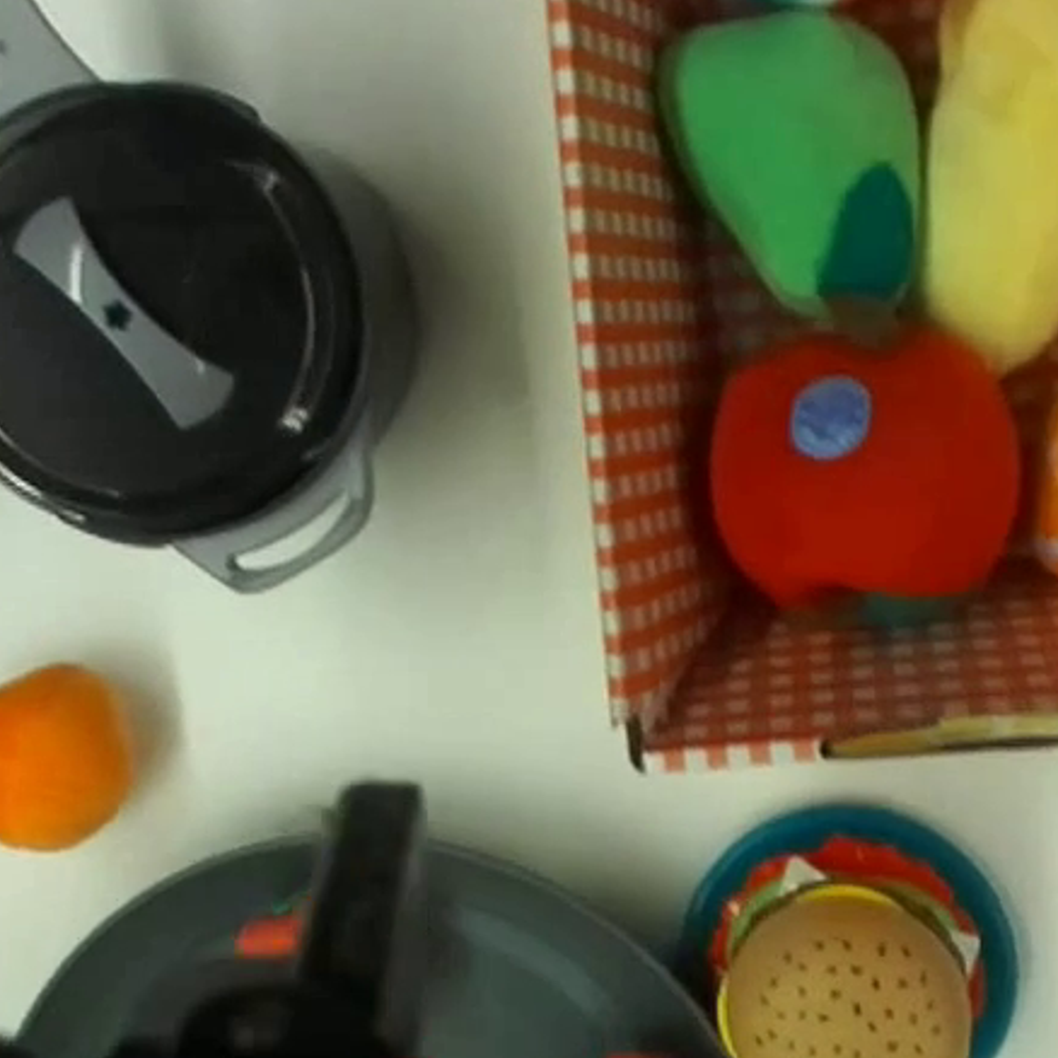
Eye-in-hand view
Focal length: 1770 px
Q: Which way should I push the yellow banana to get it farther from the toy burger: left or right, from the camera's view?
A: right
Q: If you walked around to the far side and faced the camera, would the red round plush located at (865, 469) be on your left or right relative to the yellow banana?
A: right
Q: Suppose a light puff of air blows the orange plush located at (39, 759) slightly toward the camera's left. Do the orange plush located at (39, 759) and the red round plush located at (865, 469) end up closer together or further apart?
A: further apart
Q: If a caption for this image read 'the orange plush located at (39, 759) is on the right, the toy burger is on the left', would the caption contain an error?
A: yes
